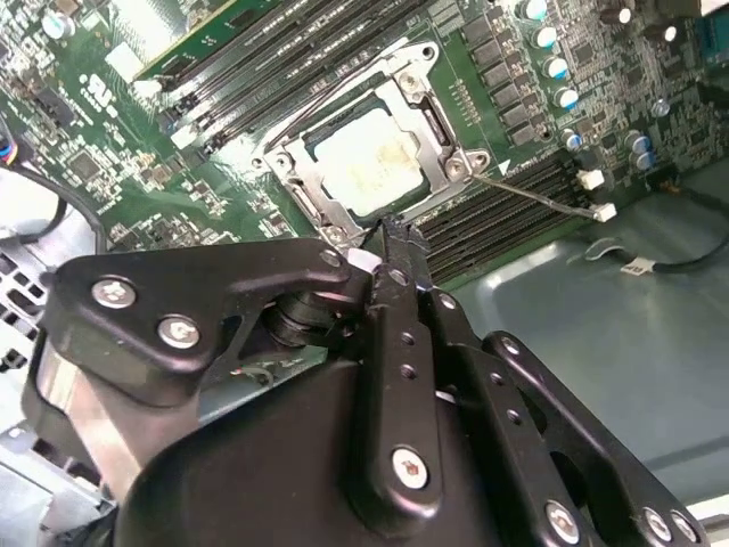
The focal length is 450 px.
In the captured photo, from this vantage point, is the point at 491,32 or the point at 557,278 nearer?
the point at 491,32

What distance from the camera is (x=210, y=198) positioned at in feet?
0.76

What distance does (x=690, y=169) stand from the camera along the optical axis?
0.732 ft

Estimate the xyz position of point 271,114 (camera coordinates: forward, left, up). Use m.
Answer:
(0.208, 0.042, 0.072)

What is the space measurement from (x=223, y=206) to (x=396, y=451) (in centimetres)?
19.6

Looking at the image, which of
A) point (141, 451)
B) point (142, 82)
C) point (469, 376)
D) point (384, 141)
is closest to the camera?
point (141, 451)

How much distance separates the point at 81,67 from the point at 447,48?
6.37 inches

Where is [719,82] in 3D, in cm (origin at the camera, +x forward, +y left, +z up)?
(19.2, -15.3, 8.1)

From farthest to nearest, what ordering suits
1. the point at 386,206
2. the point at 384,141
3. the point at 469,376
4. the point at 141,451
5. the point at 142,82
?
the point at 386,206
the point at 384,141
the point at 142,82
the point at 469,376
the point at 141,451

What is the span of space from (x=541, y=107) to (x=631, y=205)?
0.07m

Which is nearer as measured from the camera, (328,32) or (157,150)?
(328,32)

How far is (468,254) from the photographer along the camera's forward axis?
248 mm

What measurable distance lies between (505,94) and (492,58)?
0.02 metres

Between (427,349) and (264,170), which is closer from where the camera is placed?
(427,349)

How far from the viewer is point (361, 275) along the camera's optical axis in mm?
123

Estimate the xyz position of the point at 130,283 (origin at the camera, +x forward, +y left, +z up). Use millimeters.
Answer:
(73, 37, -2)

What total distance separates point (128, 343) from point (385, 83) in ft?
0.55

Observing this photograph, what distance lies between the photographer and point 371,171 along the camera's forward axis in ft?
0.71

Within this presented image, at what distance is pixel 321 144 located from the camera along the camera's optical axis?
20.9cm

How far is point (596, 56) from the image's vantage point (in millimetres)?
196

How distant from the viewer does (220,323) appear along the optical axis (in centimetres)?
7.6

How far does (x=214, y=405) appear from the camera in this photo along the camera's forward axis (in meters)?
0.31

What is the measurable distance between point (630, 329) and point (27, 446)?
0.28 metres
